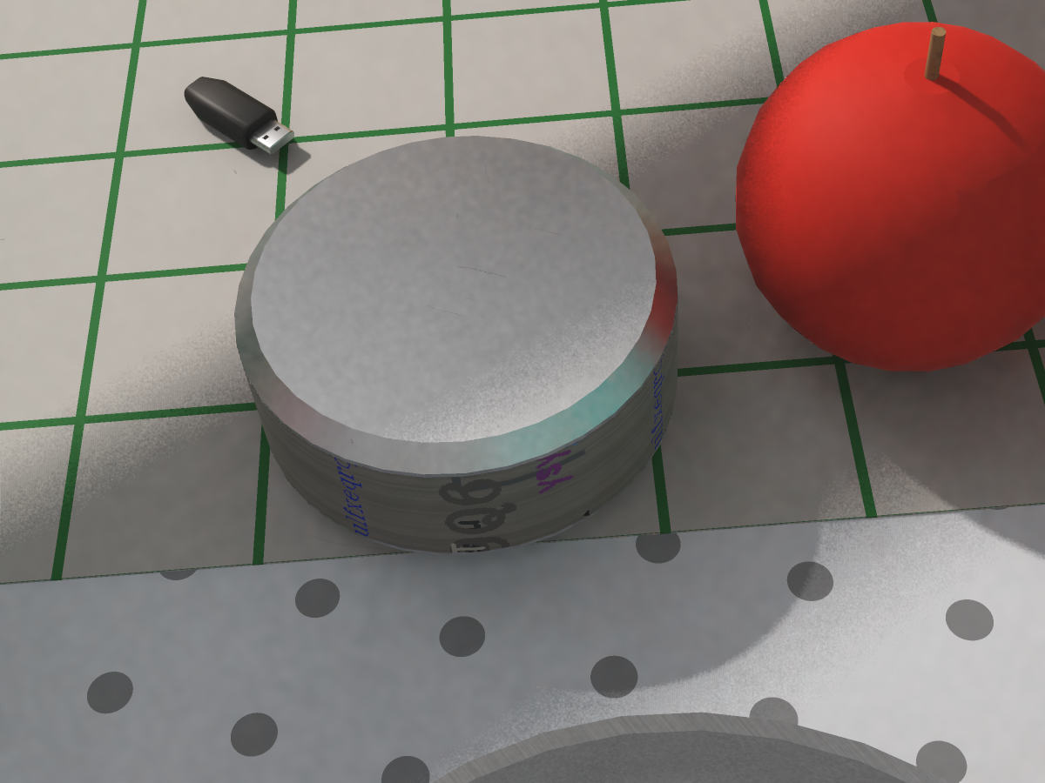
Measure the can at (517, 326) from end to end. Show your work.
Real span ≈ 8.2 cm
Endpoints: (258, 413), (675, 274)
Span in pixels = √((675 − 258)² + (413 − 274)²) = 440 px
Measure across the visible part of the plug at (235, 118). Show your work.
Real span ≈ 1.1 cm
Endpoints: (225, 135), (249, 96)
Span in pixels = √((249 − 225)² + (135 − 96)²) = 46 px
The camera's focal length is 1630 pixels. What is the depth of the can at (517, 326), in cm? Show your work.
Distance = focal length × real span ÷ span in pixels = 1630 × 8.2 ÷ 440 = 30.4 cm
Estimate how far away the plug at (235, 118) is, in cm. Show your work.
Distance = focal length × real span ÷ span in pixels = 1630 × 1.1 ÷ 46 = 39.0 cm
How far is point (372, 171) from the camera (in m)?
0.33
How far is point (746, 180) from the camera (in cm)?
31.1
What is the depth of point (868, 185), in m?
0.29
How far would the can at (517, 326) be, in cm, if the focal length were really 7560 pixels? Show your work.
Distance = focal length × real span ÷ span in pixels = 7560 × 8.2 ÷ 440 = 140.9 cm
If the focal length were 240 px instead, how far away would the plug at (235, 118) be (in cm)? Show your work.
Distance = focal length × real span ÷ span in pixels = 240 × 1.1 ÷ 46 = 5.7 cm
